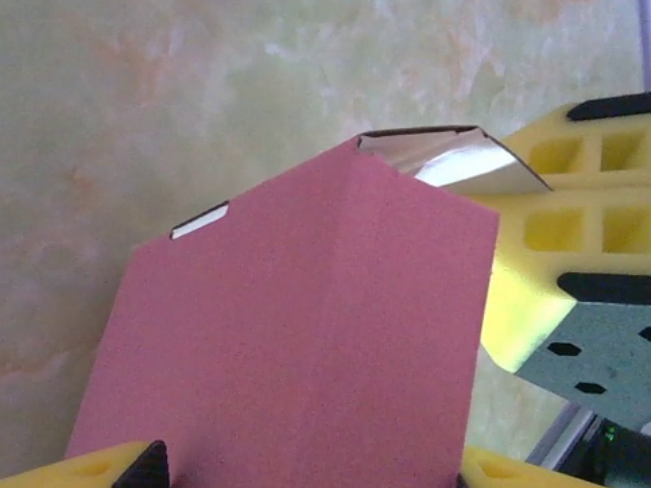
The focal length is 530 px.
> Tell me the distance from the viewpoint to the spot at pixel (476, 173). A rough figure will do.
about 11 centimetres
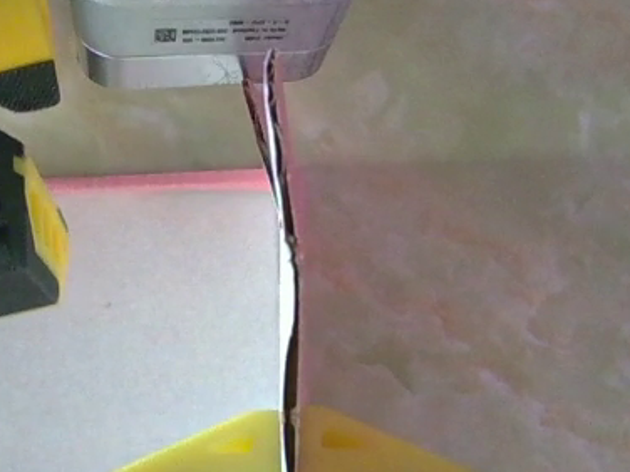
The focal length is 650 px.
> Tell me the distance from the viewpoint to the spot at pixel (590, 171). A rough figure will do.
about 27 centimetres
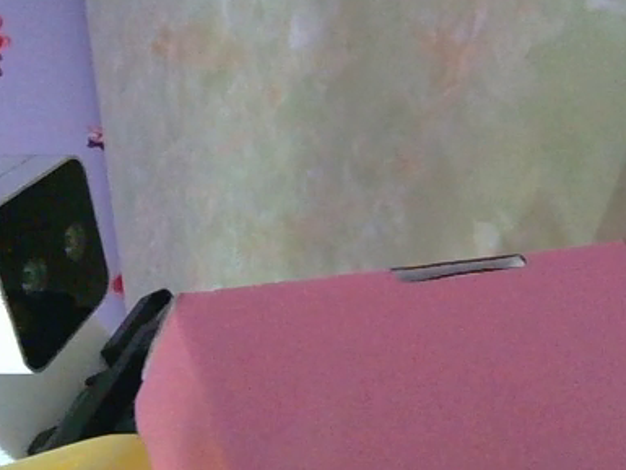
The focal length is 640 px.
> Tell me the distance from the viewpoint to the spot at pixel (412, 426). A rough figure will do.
about 11 centimetres
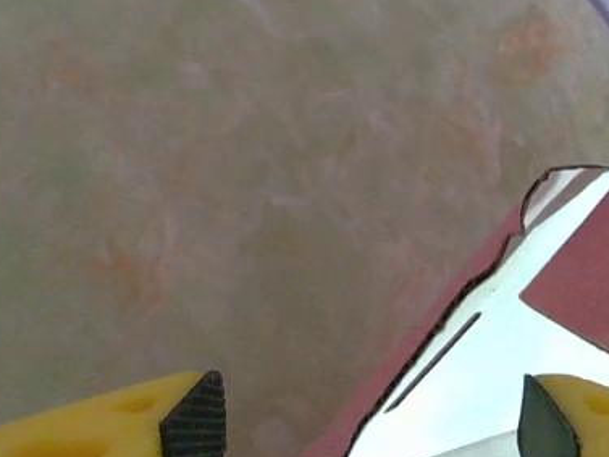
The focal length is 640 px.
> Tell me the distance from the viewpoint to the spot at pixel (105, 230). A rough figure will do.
about 21 centimetres
